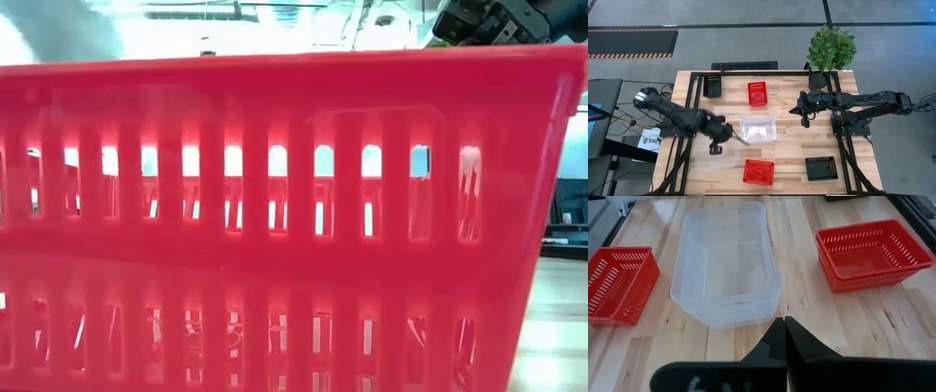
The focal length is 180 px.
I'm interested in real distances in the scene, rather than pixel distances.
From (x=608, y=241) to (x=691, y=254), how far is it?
11.80 inches

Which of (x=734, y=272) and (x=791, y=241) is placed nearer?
(x=734, y=272)

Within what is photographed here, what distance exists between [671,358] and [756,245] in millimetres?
278

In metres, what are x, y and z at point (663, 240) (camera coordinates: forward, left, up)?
(0.431, 0.245, 0.133)

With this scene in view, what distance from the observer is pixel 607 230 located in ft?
1.531

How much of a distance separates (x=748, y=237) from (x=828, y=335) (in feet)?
0.897

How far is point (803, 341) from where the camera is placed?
0.072 metres

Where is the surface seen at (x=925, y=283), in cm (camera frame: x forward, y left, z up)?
(31.9, -29.7, 2.0)

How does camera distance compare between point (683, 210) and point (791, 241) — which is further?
point (683, 210)

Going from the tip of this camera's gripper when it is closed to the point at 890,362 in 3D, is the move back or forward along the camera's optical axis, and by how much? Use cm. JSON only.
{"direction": "back", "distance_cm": 7.5}

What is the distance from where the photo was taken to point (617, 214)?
0.506 m

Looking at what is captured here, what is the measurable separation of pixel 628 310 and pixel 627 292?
0.030 metres

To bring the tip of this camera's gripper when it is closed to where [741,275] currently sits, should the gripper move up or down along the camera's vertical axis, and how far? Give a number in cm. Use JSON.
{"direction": "up", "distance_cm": 5.7}

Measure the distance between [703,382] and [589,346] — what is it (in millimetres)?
392

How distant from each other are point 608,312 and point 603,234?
0.264 metres

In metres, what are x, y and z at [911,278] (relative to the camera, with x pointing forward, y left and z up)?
(0.327, -0.278, 0.031)

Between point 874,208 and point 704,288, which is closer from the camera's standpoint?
point 704,288

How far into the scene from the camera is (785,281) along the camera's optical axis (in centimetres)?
34.3

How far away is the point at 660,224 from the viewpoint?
18.40 inches

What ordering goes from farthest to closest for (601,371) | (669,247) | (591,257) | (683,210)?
1. (683,210)
2. (669,247)
3. (591,257)
4. (601,371)

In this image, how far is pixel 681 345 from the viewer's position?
28.7cm

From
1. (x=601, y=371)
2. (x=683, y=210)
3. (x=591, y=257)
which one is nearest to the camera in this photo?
(x=601, y=371)

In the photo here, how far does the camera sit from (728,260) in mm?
379

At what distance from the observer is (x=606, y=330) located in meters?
0.311

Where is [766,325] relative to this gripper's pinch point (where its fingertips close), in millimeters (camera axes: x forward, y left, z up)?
(187, 4, -32)

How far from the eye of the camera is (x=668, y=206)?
51.5 cm

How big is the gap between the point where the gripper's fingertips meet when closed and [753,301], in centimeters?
12.0
